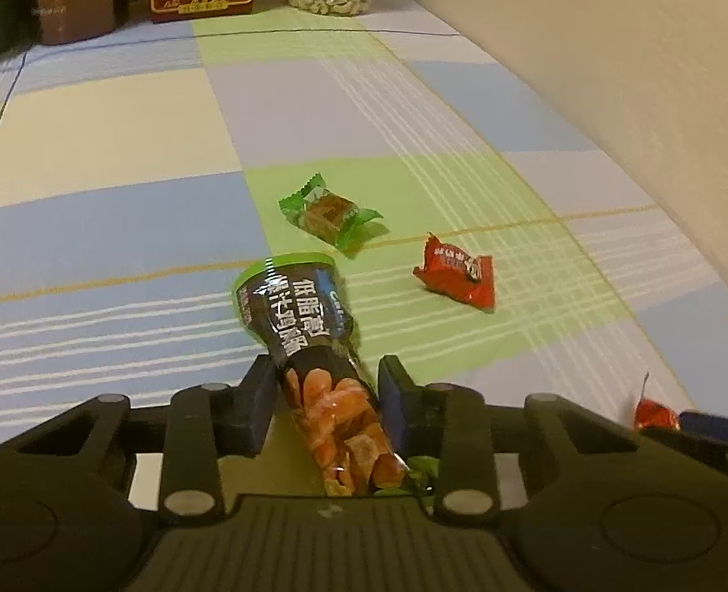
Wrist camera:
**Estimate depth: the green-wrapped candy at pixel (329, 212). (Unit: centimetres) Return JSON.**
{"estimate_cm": 22.6}

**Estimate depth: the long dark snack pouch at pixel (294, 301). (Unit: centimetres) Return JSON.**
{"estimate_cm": 17.1}

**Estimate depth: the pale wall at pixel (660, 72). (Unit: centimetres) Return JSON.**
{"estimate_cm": 28.0}

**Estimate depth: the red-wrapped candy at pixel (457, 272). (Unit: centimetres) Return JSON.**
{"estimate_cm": 21.1}

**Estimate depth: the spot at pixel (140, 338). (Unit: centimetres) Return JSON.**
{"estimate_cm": 17.9}

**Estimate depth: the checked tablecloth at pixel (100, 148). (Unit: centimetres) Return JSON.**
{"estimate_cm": 25.0}

